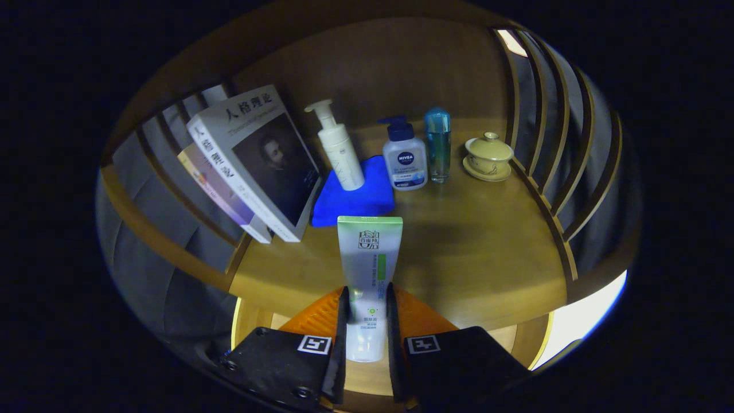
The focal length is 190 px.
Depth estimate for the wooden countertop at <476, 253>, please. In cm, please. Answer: It's roughly 20.7 centimetres from the lens.
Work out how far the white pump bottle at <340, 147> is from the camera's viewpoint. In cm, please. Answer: Its depth is about 26.2 centimetres.
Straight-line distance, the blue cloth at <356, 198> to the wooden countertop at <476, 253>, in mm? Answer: approx 200 millimetres
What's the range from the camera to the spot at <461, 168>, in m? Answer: Maybe 0.319 metres.
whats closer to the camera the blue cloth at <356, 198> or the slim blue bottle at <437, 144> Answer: the slim blue bottle
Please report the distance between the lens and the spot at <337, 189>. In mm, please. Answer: Roughly 328 millimetres from the viewpoint.
